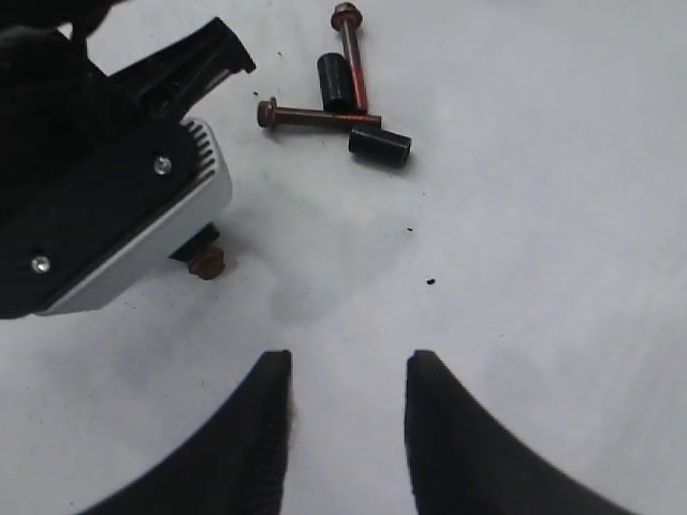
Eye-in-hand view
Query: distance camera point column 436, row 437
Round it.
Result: about 0.09 metres
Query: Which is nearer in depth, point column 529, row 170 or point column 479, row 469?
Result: point column 479, row 469
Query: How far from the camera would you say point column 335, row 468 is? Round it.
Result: about 0.26 metres
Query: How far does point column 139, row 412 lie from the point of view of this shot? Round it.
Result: about 0.28 metres
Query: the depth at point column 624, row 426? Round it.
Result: about 0.26 metres
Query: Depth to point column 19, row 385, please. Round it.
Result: about 0.29 metres
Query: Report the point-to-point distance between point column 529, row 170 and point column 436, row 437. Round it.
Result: about 0.25 metres
